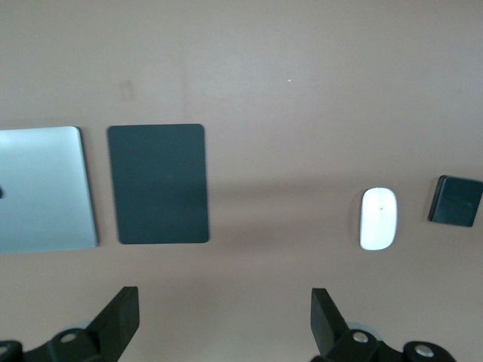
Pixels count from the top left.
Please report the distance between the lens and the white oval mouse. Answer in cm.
Close to 49.8 centimetres.
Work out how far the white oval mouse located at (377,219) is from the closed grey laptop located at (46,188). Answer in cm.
56.5 centimetres or so.
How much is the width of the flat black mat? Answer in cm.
Maybe 16.0 centimetres.
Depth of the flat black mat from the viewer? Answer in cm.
Around 50.1 centimetres.
